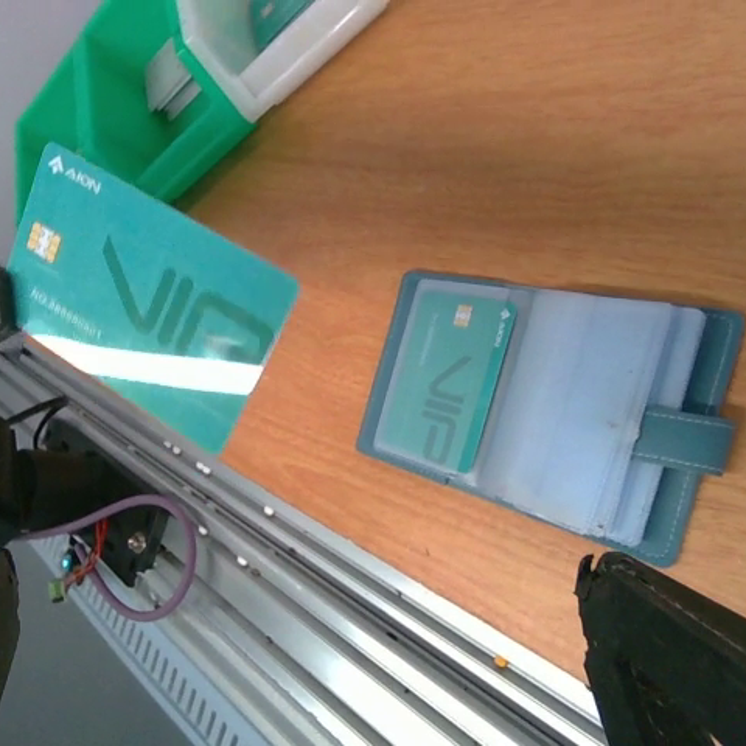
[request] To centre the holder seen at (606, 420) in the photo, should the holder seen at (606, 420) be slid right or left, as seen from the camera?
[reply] Left
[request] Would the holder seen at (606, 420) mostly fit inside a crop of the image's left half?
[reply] No
